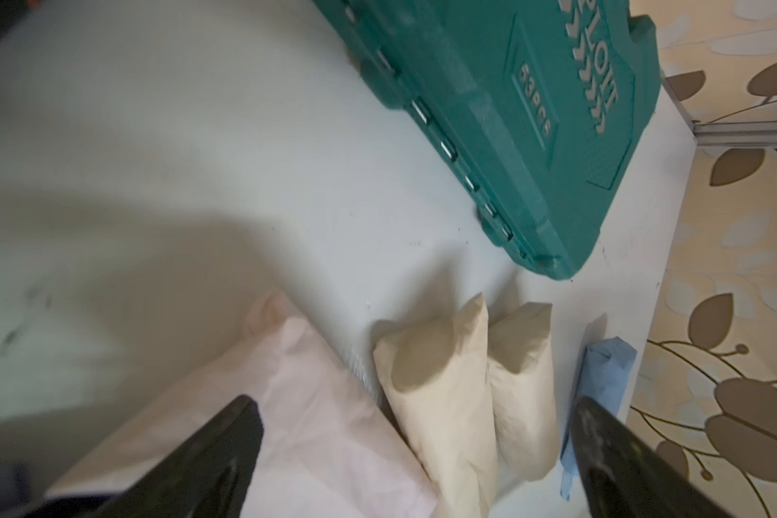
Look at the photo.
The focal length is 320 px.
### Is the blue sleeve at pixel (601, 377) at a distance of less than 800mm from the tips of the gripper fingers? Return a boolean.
True

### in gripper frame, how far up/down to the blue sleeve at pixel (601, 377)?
Down by 235mm

